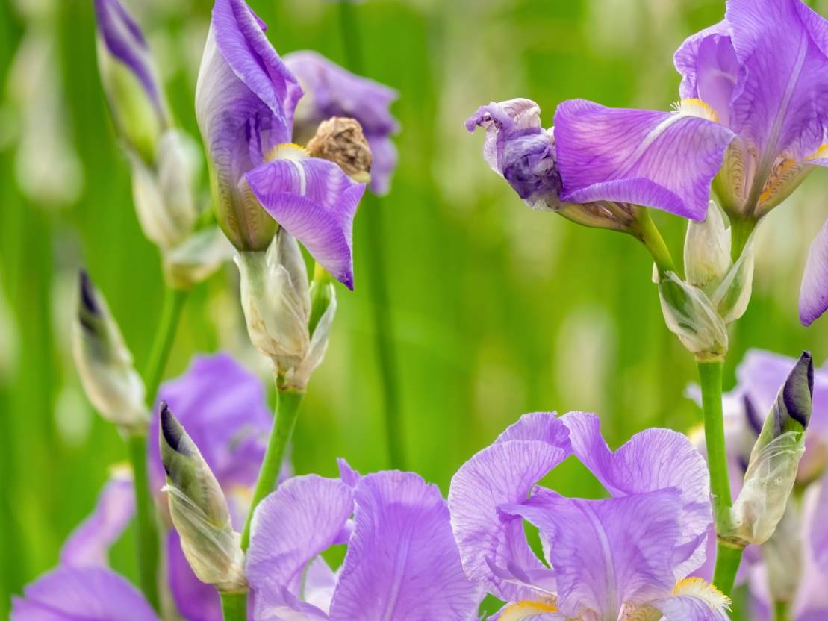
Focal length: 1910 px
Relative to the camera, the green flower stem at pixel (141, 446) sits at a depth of 546 mm.
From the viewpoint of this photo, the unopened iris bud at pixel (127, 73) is 592 mm away.
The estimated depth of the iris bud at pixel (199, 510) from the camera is 464 mm.
